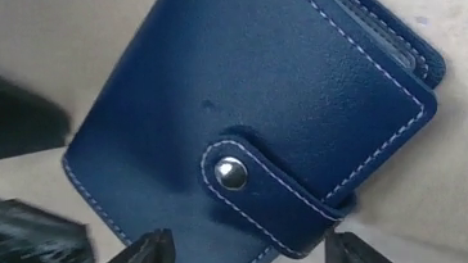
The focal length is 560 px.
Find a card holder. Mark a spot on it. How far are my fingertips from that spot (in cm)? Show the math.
Where the fingertips would meet: pixel (250, 227), depth: about 14.8 cm
Card holder: pixel (268, 95), depth: about 14.7 cm
Ahead = object depth - fingertip depth = 14.7 - 14.8 = -0.1 cm
Right of the fingertips: about 0.5 cm
Down from the fingertips: about -3.5 cm
Total distance = sqrt(ahead^2 + right^2 + down^2) = sqrt((-0.1)^2 + 0.5^2 + (-3.5)^2) = 3.5 cm
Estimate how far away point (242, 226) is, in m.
0.160
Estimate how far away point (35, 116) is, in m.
0.190
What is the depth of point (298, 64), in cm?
14.1
